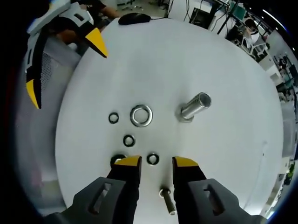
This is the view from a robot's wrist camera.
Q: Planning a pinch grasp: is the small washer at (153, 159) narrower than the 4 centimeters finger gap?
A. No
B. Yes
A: B. Yes
